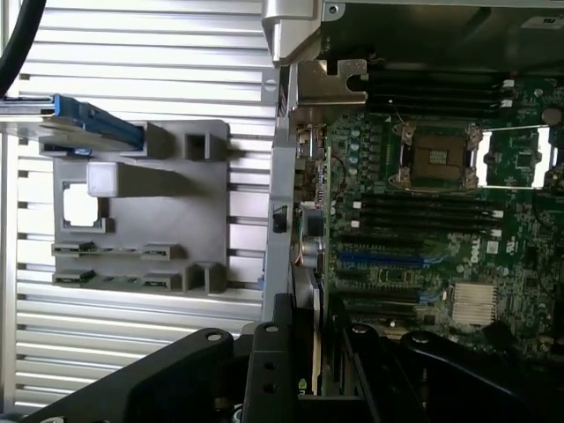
I'd like the distance from the camera to the motherboard at (424, 228).
A: 38.1 centimeters B: 73.4 centimeters
Answer: A
How much distance separates the camera from the surface at (363, 374)?
A: 5.2 centimeters B: 8.4 centimeters C: 3.2 centimeters D: 2.0 centimeters
Answer: B
how far past the surface at (533, 259) is the surface at (23, 383), depth-wise
A: 8.1 centimeters B: 13.6 centimeters C: 22.8 centimeters
Answer: A
depth check: the surface at (376, 79) beyond the surface at (16, 244)?
A: No B: Yes
Answer: A
How far into the scene is the surface at (77, 70), counting from the camera?
A: 42.5 centimeters B: 159.7 centimeters C: 66.0 centimeters D: 102.7 centimeters
Answer: A
What's the distance to the surface at (103, 115) from the camera position?
A: 62.4 centimeters B: 30.9 centimeters
Answer: B
What's the length of the vector from the surface at (16, 244) to the surface at (103, 115)?
A: 12.6 centimeters B: 53.7 centimeters C: 26.0 centimeters
Answer: C
